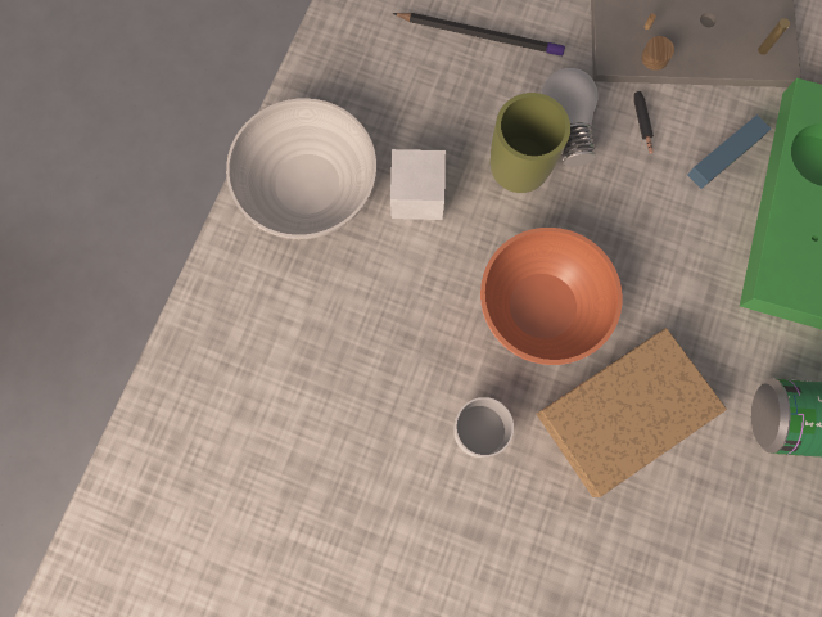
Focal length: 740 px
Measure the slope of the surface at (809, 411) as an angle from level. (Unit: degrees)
3
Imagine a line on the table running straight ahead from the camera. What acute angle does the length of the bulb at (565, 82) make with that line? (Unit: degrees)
6
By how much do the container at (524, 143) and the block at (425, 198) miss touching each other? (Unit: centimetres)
4
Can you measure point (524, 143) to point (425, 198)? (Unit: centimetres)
11
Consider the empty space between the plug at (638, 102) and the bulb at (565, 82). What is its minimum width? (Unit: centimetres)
4
